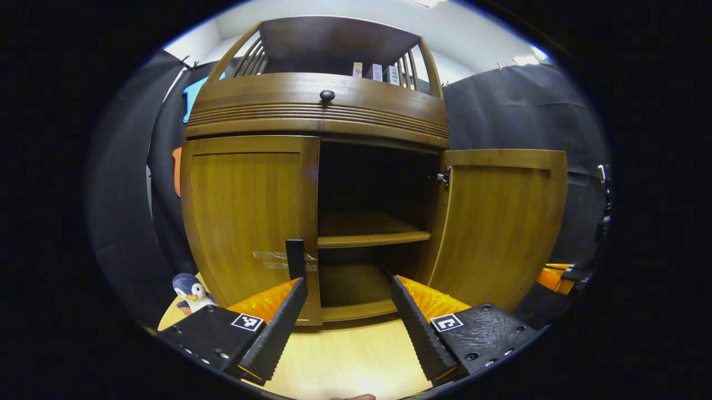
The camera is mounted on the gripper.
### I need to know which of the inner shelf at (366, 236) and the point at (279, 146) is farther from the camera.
It's the inner shelf at (366, 236).

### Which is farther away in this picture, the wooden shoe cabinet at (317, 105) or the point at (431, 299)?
The wooden shoe cabinet at (317, 105) is further away.

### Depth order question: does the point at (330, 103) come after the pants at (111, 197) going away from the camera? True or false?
I don't see the pants anywhere in the frame.

